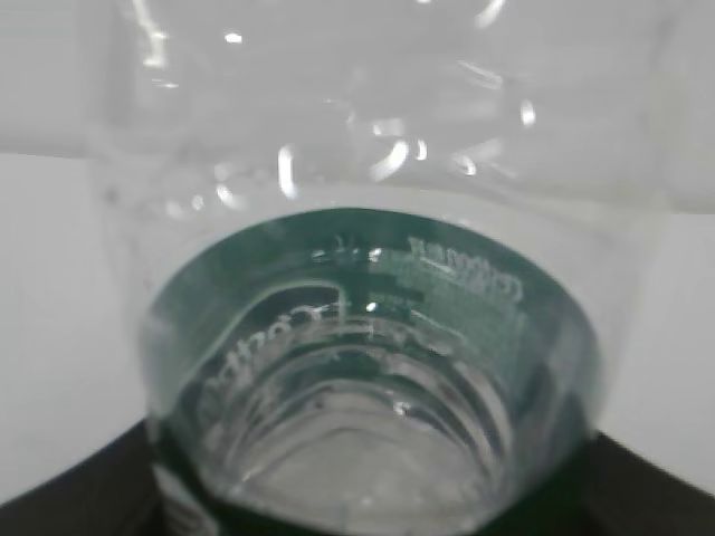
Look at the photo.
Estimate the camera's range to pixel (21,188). 357 millimetres
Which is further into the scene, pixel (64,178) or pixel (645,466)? pixel (64,178)
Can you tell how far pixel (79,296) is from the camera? 255 millimetres
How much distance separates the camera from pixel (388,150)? 377 millimetres
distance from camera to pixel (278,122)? 379 millimetres
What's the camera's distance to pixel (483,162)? 368 millimetres
